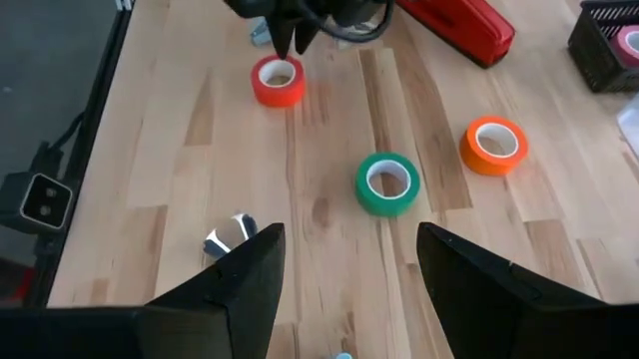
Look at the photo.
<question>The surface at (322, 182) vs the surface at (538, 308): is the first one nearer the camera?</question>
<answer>No.</answer>
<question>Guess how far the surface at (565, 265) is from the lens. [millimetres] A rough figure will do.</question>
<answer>It's about 300 mm away.</answer>
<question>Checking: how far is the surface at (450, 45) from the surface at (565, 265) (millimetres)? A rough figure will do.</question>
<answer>About 298 mm.</answer>
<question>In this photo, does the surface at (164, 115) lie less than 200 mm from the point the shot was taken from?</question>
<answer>No.</answer>
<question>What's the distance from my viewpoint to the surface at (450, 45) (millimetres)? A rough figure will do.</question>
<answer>The depth is 430 mm.</answer>
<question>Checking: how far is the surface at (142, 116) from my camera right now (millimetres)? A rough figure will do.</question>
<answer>The camera is 384 mm from the surface at (142, 116).</answer>
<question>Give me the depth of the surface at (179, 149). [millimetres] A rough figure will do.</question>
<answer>The camera is 363 mm from the surface at (179, 149).</answer>
